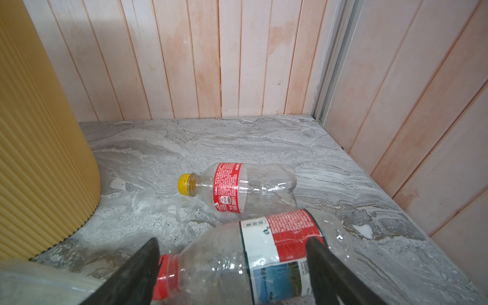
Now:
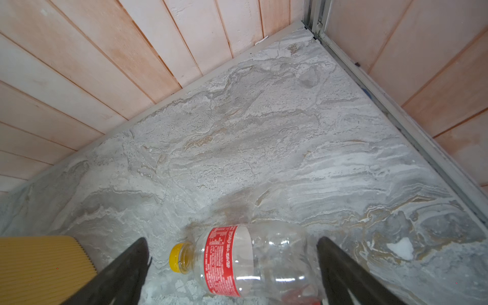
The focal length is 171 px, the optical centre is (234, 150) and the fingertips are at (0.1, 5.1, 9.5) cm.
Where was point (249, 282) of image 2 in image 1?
[248, 193]
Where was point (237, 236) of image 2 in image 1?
[243, 167]
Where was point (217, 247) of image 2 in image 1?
[227, 171]
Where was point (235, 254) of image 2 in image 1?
[241, 175]
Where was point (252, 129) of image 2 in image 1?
[265, 143]
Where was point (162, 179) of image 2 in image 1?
[188, 147]
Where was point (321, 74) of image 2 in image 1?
[317, 134]
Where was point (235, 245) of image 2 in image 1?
[241, 169]
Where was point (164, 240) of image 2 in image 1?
[173, 179]
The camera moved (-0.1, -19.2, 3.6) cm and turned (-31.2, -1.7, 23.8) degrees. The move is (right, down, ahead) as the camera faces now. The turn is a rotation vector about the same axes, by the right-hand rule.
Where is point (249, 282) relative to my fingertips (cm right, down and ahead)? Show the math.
Same point in image 1: (248, 193)
Lens distortion: small
Without the rotation = (248, 193) rotated by (31.2, 1.7, -23.8) degrees = (250, 89)
Parallax in y = 89 − 282 = -193 px
Pixels from centre = 89 − 150 = -61 px
Depth = (focal length × move down − pixels from centre × move ahead) ÷ parallax = (171 × (-19.2) − (-61) × 3.6) ÷ (-193) = (-3283.2 − (-219.6)) ÷ (-193) = -3063.6 ÷ (-193) = 15.9 cm
Right of the camera ≈ 1.5 cm
Down from the camera ≈ 11.5 cm
Offset = (right, down, depth) − fingertips = (1.5, 11.5, 15.9) − (0.1, 5.1, 9.5) = (1.4, 6.4, 6.4) cm
Would closing now pinch that exact spot? no
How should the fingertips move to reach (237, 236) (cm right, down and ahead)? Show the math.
Same point in image 1: (243, 167)
Lens distortion: small
Without the rotation = (243, 167) rotated by (31.2, 1.7, -23.8) degrees = (235, 64)
Parallax in y = 64 − 236 = -172 px
Pixels from centre = 64 − 150 = -86 px
Depth = (focal length × move down − pixels from centre × move ahead) ÷ parallax = (171 × (-19.2) − (-86) × 3.6) ÷ (-172) = (-3283.2 − (-309.6)) ÷ (-172) = -2973.6 ÷ (-172) = 17.3 cm
Right of the camera ≈ 0.3 cm
Down from the camera ≈ 8.2 cm
Offset = (right, down, depth) − fingertips = (0.3, 8.2, 17.3) − (0.1, 5.1, 9.5) = (0.2, 3.1, 7.8) cm
Would closing now pinch that exact spot? no
